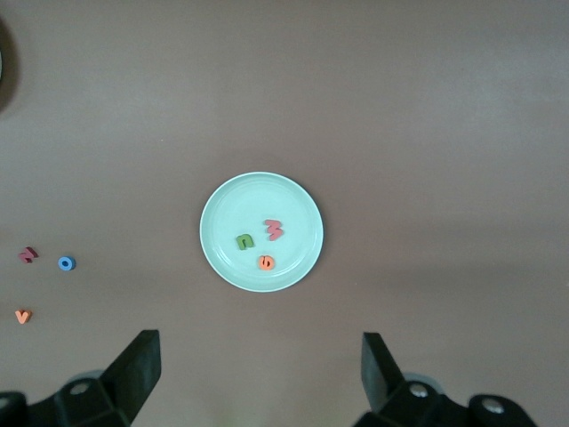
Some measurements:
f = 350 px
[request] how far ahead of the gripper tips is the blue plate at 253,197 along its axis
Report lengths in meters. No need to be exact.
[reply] 0.40 meters.
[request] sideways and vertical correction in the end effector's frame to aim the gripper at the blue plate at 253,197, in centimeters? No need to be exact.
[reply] Left: 4 centimeters; up: 4 centimeters.
